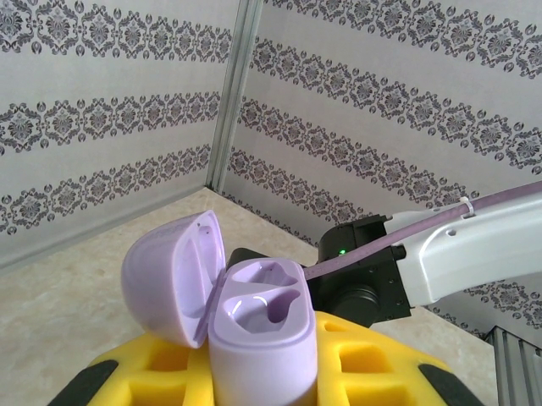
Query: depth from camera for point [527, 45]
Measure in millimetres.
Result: Roughly 513 mm.
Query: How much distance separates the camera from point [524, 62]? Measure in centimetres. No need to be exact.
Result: Close to 52 cm.
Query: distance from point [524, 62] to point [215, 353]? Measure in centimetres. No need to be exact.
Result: Around 67 cm.
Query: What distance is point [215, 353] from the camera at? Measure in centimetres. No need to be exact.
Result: It's 6 cm away.
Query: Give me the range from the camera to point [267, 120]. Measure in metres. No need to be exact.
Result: I'd say 0.79 m.
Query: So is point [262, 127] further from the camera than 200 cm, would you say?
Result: nope
